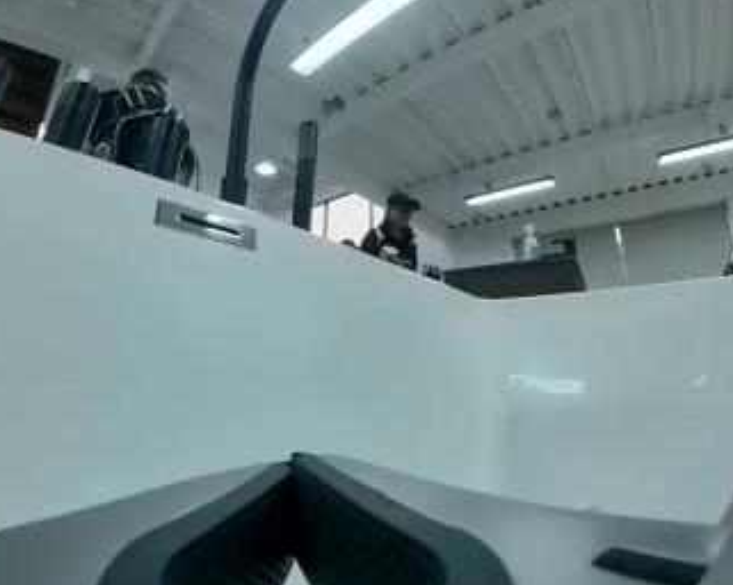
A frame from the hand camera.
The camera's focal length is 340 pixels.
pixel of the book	not in view
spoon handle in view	no
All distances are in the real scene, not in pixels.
distance the spot at <368, 401> to the spot at <145, 325>	29.7 centimeters
depth of the spot at <476, 21>	226.6 centimeters
the overflow plate camera depth	30.9 centimeters
